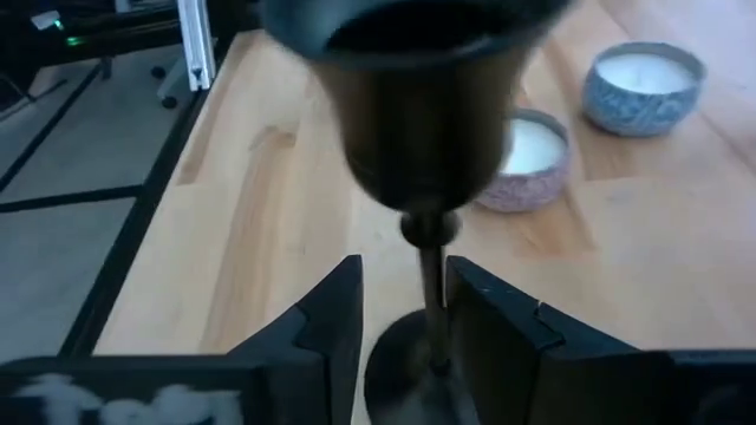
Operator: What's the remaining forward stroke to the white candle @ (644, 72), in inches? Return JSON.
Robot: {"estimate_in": 6.1}
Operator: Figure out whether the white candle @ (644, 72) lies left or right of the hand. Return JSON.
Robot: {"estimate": "right"}
